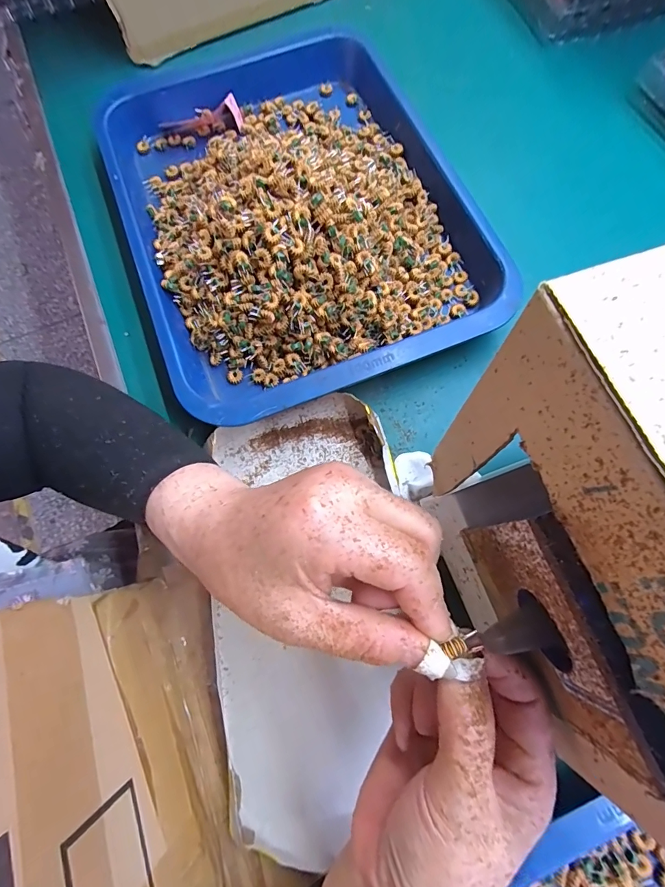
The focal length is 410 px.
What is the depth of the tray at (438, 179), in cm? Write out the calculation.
Opposite edges: (163, 363), (506, 251)
True size ≈ 31.8 cm
Size in the image = sqrt((506 - 163)^2 + (363 - 251)^2) = 361 px
Distance from the camera = focal length * true size / size in the image = 410 * 31.8 / 361 = 36.1 cm
